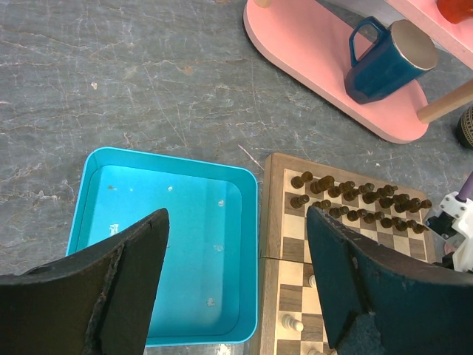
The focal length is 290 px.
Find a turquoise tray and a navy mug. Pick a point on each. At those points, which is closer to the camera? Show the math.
Turquoise tray: pixel (205, 305), depth ≈ 32.8 cm
Navy mug: pixel (403, 53), depth ≈ 37.7 cm
Depths: 32.8 < 37.7
Closer: turquoise tray
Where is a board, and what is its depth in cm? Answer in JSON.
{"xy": [286, 293], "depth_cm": 34.1}
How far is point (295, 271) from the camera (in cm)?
35.4
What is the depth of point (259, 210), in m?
0.383
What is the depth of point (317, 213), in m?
0.134
